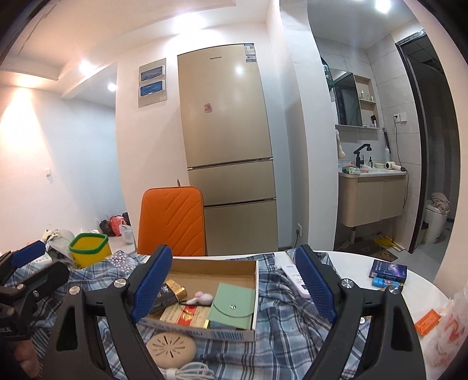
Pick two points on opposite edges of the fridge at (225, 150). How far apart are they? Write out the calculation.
True size ≈ 51.8 cm
Edge pixels: (186, 156), (270, 145)
Size in the image = √((270 − 186)² + (156 − 145)²) = 85 px
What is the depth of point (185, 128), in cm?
102.3
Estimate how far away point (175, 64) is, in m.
1.357
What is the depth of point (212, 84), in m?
0.954
